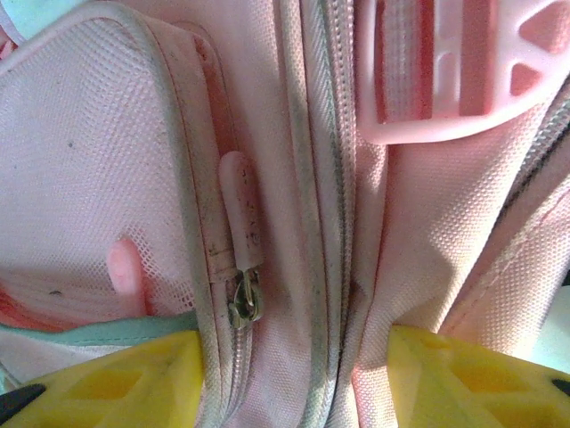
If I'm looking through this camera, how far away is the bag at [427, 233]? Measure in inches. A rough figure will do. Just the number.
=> 3
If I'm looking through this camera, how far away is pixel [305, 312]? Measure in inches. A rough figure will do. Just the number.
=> 4
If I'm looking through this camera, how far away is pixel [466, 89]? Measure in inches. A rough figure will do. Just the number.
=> 3
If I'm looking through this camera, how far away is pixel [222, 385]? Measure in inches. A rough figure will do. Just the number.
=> 4
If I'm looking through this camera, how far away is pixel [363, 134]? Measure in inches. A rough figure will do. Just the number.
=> 3
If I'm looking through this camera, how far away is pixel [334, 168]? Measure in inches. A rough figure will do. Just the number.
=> 3
